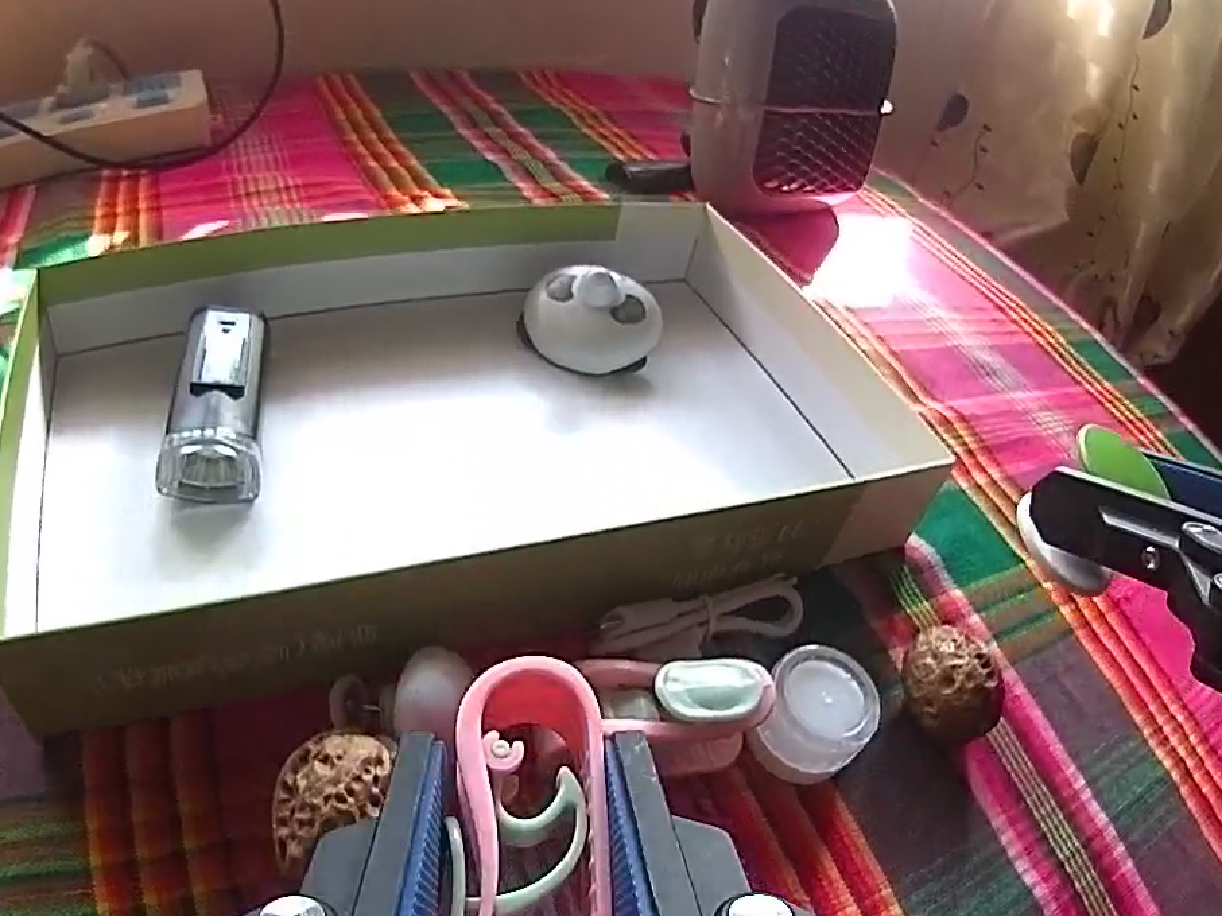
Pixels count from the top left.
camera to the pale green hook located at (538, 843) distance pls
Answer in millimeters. The distance from the camera to the pale green hook located at (538, 843) is 118mm.
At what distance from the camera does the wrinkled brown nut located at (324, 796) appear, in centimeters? Along the camera's viewing axis, the wrinkled brown nut located at (324, 796) is 13.5cm out.
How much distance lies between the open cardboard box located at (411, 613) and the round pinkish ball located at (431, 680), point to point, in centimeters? The 3D distance between the open cardboard box located at (411, 613) and the round pinkish ball located at (431, 680) comes to 1.8cm.
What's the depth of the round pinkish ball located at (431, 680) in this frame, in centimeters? In camera coordinates, the round pinkish ball located at (431, 680) has a depth of 15.5cm.
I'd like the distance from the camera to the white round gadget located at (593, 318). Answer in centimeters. From where the picture was taken, the white round gadget located at (593, 318) is about 25.8cm away.
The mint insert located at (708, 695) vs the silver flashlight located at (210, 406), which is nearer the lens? For the mint insert located at (708, 695) versus the silver flashlight located at (210, 406), closer to the camera is the mint insert.
